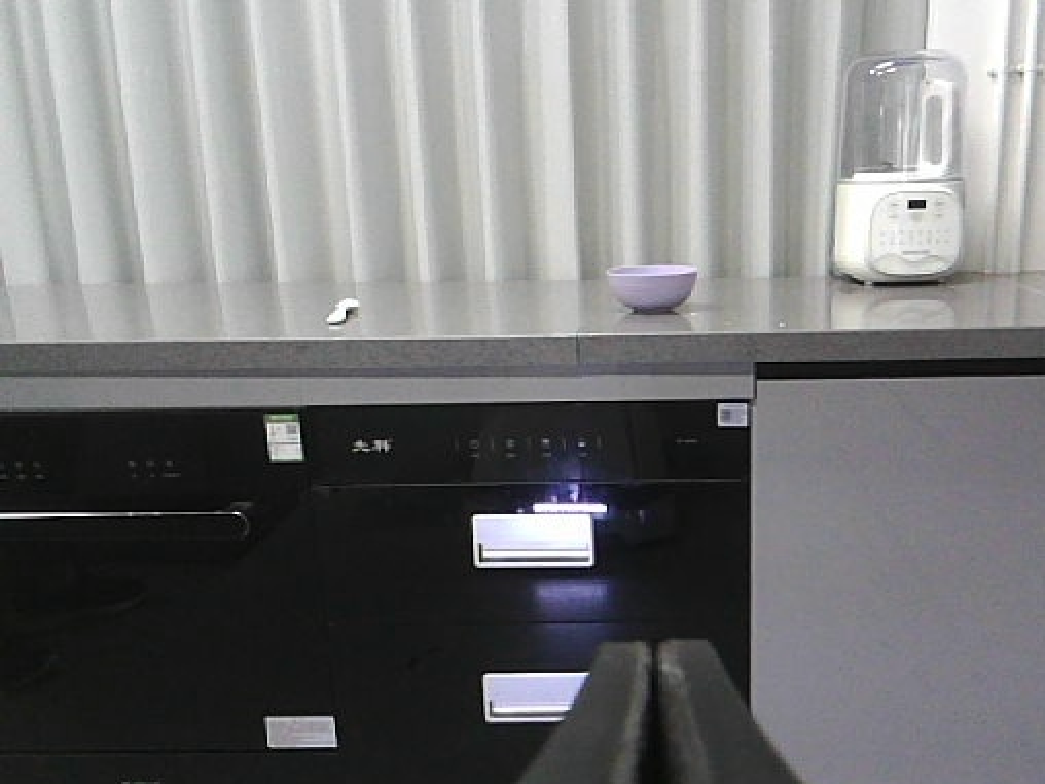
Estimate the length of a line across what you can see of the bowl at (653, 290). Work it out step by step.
Physical size ≈ 11.1 cm
Endpoints: (611, 290), (692, 290)
Size in pixels = 692 − 611 = 81 px
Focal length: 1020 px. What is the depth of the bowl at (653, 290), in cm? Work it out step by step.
Depth = focal length × physical size ÷ size in pixels = 1020 × 11.1 ÷ 81 = 139.8 cm
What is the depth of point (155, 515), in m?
1.341
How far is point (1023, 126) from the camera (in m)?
1.757
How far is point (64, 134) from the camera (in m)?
1.853
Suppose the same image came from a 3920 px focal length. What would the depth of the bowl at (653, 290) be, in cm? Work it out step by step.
Depth = focal length × physical size ÷ size in pixels = 3920 × 11.1 ÷ 81 = 537.2 cm
